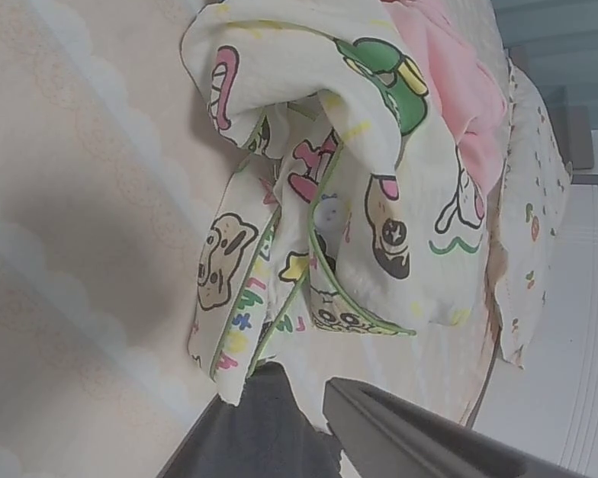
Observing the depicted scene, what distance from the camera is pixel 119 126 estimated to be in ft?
0.510

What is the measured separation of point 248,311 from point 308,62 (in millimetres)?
107

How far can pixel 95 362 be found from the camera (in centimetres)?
15.9

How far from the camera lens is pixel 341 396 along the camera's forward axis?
95mm

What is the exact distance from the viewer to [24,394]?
130 millimetres

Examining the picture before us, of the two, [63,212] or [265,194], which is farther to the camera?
[265,194]

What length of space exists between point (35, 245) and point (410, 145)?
0.496 ft

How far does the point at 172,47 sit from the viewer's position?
0.174m

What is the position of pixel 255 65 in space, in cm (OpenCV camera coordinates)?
(-1.4, -6.7, 14.8)

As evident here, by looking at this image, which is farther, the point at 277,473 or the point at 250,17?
the point at 277,473

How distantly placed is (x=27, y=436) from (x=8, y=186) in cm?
10.9

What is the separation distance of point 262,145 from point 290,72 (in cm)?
4.9

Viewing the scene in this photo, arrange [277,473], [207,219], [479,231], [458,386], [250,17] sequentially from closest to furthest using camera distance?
[250,17] < [479,231] < [207,219] < [277,473] < [458,386]

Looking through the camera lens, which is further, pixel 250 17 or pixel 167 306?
pixel 167 306

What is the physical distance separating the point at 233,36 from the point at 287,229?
0.295 ft

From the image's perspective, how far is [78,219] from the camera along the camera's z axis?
5.67 inches

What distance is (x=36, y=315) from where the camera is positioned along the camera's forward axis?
0.133m

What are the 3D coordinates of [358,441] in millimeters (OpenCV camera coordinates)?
(16, 45, 89)

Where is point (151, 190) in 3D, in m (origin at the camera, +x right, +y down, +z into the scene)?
(-0.067, -0.022, 0.174)

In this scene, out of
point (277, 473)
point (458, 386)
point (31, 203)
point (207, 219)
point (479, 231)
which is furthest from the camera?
point (458, 386)

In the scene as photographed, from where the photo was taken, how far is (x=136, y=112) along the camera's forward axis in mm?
162

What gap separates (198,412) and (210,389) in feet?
0.051

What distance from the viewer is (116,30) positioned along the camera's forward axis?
0.147 meters
